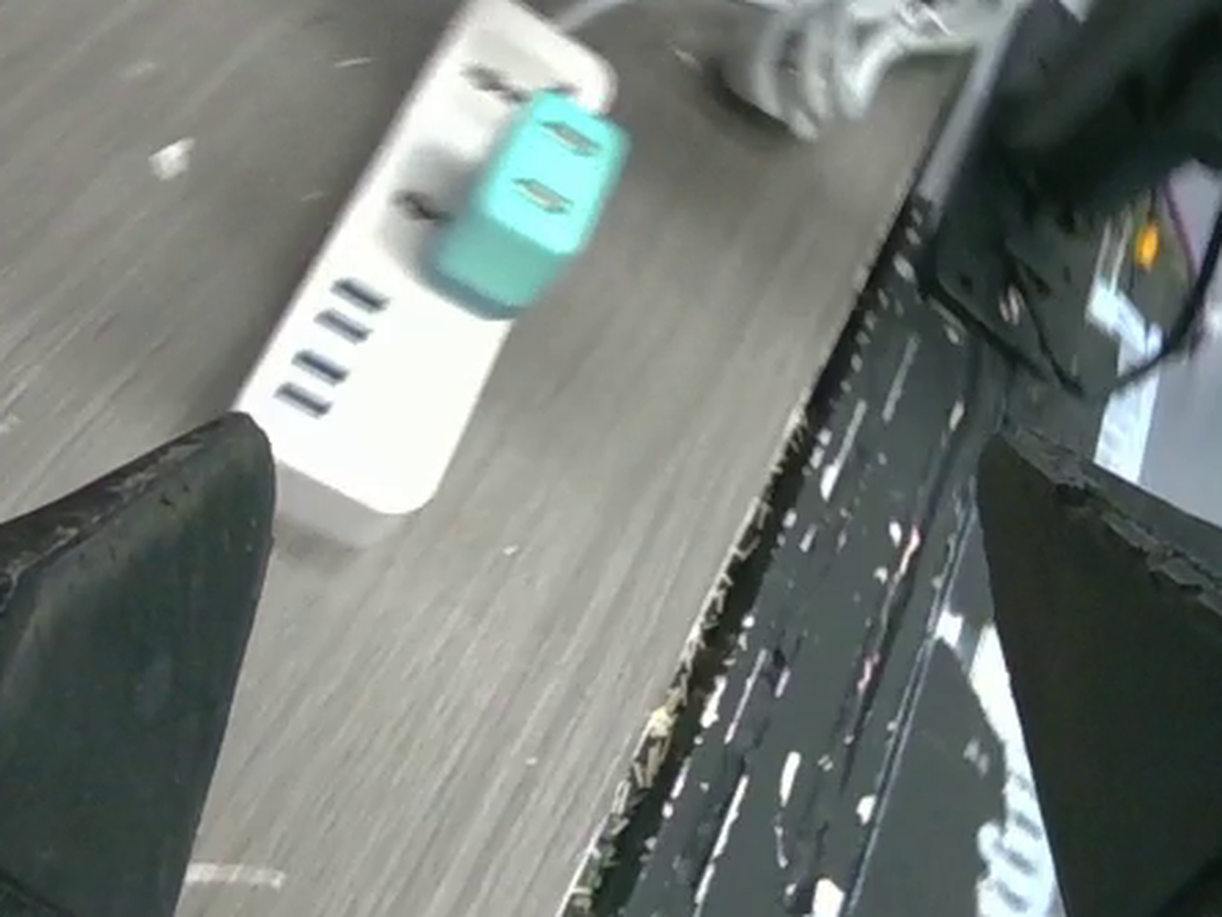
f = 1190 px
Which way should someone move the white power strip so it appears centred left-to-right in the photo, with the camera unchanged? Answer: right
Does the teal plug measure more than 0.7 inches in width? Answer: yes
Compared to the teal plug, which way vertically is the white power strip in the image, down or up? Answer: down
